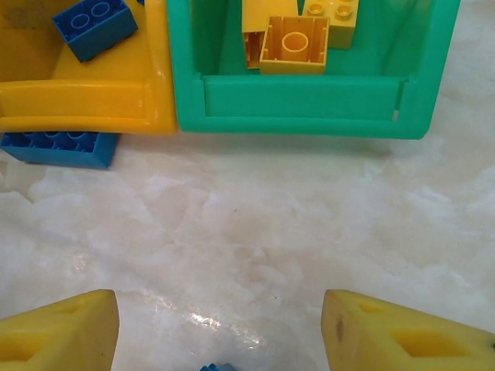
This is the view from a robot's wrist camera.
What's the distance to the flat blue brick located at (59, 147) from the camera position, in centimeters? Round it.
It's 22 cm away.
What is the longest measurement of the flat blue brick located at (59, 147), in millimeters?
Roughly 67 mm at its longest.
